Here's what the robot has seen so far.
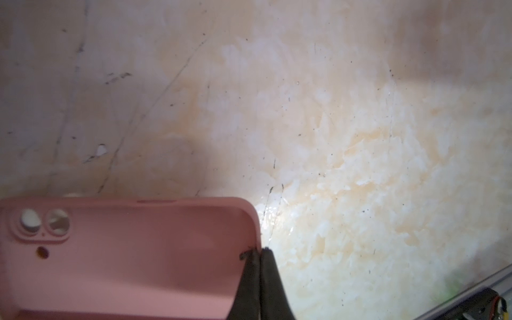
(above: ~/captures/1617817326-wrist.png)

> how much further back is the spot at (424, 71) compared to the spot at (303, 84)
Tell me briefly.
44 mm, approximately.
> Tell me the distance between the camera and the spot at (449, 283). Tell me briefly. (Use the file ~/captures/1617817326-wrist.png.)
Close to 255 mm.
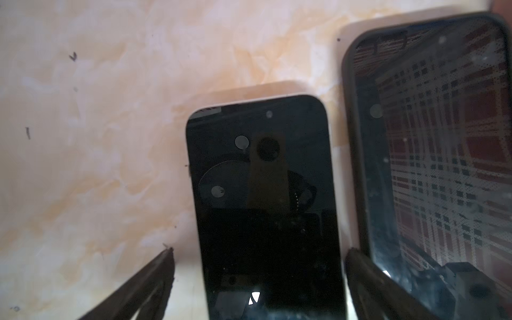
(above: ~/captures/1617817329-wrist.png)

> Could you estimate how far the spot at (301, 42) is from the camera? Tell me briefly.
96 mm from the camera.
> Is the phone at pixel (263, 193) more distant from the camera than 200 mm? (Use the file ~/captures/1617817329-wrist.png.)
no
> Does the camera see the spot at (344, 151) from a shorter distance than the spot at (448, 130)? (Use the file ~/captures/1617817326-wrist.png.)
yes
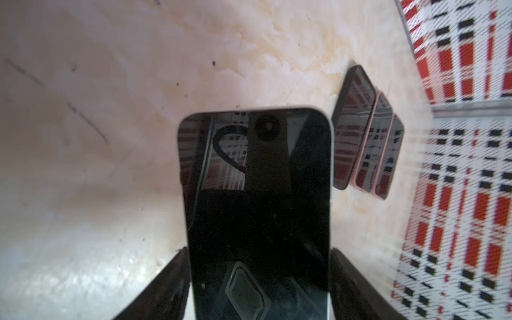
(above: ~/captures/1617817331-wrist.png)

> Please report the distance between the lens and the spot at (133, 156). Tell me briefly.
Looks like 111 mm.
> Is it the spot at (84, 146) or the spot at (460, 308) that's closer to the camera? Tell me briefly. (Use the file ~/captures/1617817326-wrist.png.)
The spot at (84, 146) is the nearer one.
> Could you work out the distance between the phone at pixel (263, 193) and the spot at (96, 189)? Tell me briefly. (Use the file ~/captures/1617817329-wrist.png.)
I get 94 mm.
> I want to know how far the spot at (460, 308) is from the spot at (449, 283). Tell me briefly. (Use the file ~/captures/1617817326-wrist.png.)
Looks like 33 mm.
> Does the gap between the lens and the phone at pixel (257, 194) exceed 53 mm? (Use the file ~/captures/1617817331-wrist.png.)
yes
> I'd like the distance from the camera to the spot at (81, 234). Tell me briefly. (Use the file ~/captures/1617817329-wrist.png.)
Approximately 102 mm.
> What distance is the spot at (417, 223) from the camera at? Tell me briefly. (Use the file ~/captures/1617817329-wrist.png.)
Looks like 89 mm.
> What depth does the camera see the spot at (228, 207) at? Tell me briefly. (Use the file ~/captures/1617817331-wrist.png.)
Close to 88 mm.
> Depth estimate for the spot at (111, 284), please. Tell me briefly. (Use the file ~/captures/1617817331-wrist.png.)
About 113 mm from the camera.
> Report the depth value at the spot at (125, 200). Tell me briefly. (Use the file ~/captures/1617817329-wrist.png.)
Around 101 mm.
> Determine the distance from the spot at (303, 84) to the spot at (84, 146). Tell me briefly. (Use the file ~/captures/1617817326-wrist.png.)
approx 163 mm
